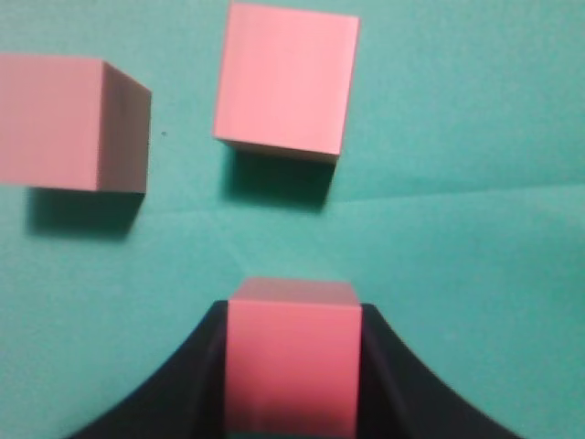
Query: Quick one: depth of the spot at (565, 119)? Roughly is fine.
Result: about 12cm
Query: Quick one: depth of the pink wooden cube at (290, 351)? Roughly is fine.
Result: about 10cm
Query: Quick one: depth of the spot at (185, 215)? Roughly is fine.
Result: about 13cm
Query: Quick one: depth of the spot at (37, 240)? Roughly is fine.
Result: about 13cm
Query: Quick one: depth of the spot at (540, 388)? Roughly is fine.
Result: about 13cm
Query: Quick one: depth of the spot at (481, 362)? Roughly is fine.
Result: about 13cm
